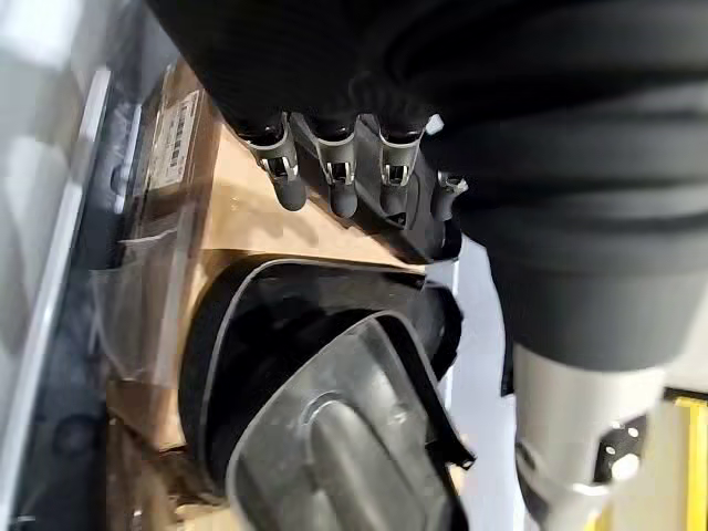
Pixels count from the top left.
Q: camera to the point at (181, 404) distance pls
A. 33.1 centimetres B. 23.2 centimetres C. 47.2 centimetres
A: B
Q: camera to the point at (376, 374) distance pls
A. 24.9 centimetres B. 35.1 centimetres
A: B
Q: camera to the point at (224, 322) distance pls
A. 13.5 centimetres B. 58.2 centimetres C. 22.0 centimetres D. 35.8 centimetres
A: C
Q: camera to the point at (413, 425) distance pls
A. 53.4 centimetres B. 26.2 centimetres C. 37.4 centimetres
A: C
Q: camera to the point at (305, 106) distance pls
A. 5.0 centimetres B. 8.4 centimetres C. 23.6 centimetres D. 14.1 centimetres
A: B
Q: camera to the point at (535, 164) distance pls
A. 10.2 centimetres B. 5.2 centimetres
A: B
